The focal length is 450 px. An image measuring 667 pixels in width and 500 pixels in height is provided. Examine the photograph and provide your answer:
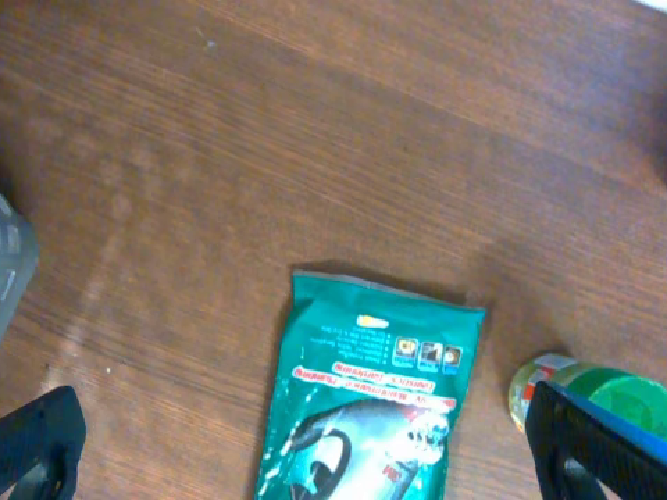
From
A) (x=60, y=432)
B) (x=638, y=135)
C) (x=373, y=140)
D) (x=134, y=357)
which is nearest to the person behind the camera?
(x=60, y=432)

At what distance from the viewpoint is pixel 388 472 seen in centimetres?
31.0

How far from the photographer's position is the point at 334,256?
1.117 feet

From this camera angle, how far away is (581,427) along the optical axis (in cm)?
8.1

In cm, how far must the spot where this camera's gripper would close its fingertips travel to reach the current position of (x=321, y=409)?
23.2

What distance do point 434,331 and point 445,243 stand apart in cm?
7.1

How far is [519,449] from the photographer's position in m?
0.342

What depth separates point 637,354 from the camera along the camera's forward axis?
0.358 metres

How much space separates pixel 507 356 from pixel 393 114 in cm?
20.5

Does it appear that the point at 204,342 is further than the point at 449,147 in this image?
No

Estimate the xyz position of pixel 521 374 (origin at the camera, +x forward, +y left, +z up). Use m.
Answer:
(0.336, -0.137, -0.091)

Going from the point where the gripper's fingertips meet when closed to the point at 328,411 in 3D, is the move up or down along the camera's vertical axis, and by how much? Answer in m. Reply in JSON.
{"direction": "down", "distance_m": 0.079}

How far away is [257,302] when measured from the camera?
33.2 cm

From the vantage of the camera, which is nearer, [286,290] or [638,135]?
[286,290]

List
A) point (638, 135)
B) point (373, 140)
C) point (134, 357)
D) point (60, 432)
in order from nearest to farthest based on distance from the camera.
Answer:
point (60, 432), point (134, 357), point (373, 140), point (638, 135)

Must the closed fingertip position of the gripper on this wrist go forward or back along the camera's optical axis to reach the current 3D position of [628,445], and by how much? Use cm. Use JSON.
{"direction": "back", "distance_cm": 2.3}

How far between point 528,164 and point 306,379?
0.784 ft

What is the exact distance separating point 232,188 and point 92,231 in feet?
0.355

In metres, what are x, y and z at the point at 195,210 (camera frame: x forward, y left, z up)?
(0.333, 0.104, 0.030)

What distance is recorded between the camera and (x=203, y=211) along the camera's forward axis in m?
0.333

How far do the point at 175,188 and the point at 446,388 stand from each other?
9.56 inches

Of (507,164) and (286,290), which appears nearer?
(286,290)

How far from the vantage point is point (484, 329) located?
1.140 ft

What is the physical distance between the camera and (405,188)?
13.82 inches

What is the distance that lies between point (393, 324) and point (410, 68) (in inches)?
7.92

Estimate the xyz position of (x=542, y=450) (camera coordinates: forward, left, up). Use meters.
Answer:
(0.092, -0.042, -0.040)

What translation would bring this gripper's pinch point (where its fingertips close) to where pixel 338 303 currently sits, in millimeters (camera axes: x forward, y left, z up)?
(224, -9, -4)
